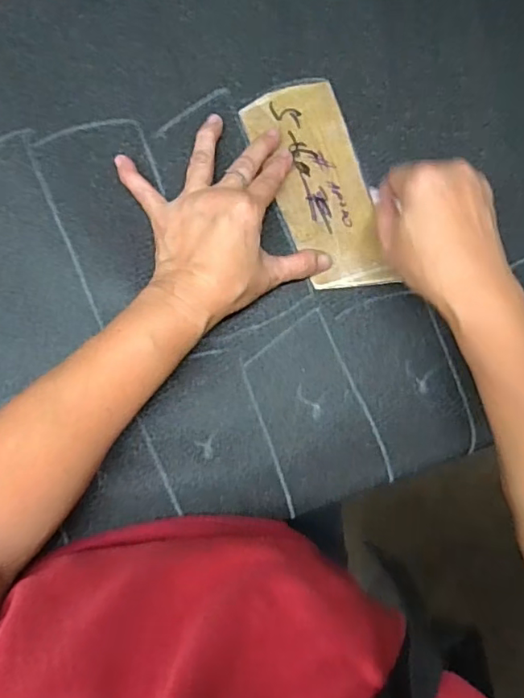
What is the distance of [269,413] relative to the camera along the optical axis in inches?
15.38

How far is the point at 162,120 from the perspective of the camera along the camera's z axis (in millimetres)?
394

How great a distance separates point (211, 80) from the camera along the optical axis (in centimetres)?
40.2

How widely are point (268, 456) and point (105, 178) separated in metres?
0.227

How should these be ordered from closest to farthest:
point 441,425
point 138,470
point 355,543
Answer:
1. point 138,470
2. point 441,425
3. point 355,543

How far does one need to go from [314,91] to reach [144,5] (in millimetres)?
137

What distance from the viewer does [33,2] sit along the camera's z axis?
1.259 feet

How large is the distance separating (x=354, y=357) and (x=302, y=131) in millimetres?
173

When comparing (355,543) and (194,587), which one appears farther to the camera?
(355,543)

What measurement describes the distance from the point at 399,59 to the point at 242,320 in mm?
240

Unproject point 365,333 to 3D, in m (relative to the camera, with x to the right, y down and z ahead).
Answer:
(0.077, -0.011, 0.405)

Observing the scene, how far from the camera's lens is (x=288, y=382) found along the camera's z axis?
1.295 ft

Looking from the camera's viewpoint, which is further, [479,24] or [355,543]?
[355,543]

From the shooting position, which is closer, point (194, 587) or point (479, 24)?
point (194, 587)

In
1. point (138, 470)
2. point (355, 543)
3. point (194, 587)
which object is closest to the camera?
point (194, 587)

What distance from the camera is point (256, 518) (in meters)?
0.379

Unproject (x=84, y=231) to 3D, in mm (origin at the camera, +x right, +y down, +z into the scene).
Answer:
(-123, -81, 377)

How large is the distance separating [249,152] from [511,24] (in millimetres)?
254

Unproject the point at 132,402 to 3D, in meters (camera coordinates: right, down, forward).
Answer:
(-0.078, 0.032, 0.329)

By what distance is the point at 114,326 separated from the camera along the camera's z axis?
335 mm

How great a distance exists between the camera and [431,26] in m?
0.433

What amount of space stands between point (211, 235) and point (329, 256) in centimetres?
9.9

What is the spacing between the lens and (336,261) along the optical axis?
40.8cm
